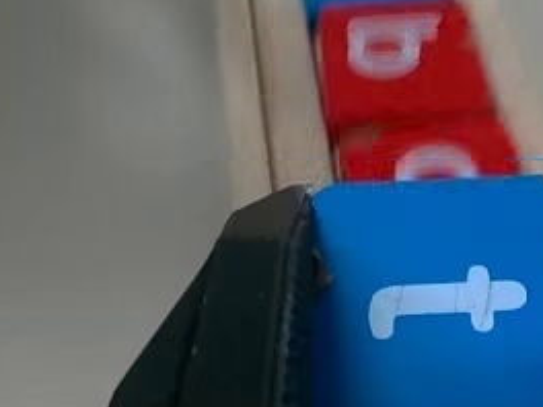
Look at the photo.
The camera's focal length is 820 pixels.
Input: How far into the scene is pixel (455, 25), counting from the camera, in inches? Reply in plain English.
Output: I'd say 6.2 inches.
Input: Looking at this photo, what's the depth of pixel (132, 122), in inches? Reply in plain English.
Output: Pixel (132, 122) sits about 6.5 inches away.
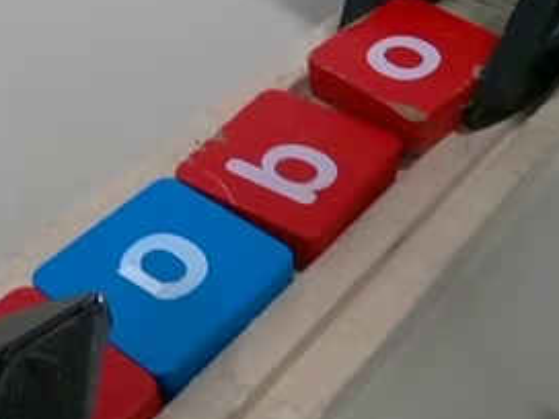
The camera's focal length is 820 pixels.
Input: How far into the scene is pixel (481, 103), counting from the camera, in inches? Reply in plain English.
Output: I'd say 6.4 inches.
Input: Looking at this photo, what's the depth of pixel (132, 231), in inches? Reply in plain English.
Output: Pixel (132, 231) sits about 5.6 inches away.
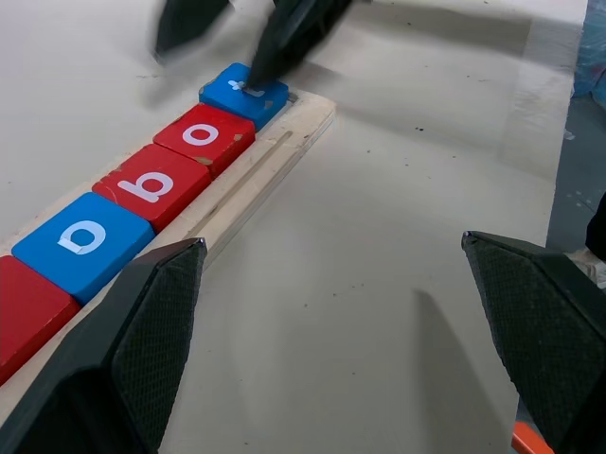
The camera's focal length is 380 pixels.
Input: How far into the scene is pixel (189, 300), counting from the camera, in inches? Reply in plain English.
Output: I'd say 3.6 inches.
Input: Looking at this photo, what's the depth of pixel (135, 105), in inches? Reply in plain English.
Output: Pixel (135, 105) sits about 7.4 inches away.
